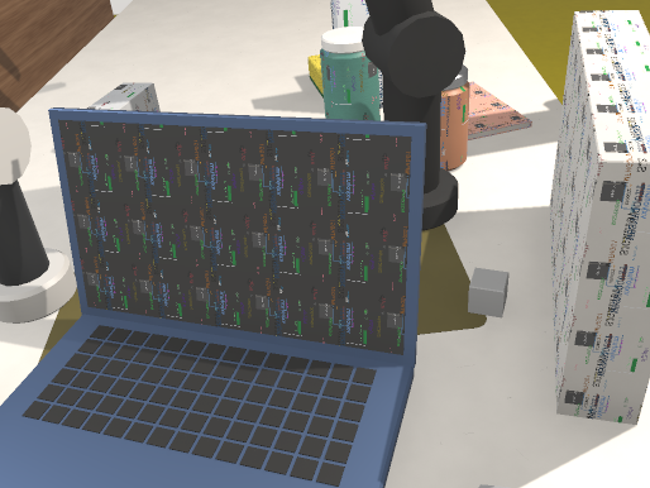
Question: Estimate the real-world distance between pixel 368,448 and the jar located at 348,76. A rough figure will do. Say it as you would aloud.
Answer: Fifty-three centimetres.

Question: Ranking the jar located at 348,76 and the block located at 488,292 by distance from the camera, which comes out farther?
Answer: The jar.

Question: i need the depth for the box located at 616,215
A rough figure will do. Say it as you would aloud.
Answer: Thirty-nine centimetres.

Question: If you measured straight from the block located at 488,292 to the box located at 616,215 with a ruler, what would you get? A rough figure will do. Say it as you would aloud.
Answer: Nineteen centimetres.

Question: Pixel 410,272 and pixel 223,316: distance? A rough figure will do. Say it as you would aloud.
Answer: Seventeen centimetres.

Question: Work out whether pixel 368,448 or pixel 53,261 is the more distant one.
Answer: Pixel 53,261.

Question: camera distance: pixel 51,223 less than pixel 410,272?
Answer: No.

